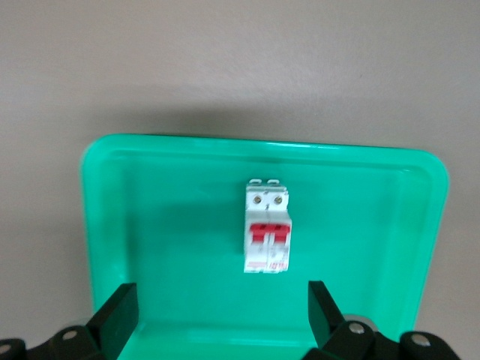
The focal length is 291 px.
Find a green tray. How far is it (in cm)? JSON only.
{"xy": [143, 226], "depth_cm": 30.0}
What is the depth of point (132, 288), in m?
0.145
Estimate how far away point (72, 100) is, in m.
0.269
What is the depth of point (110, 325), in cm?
11.9
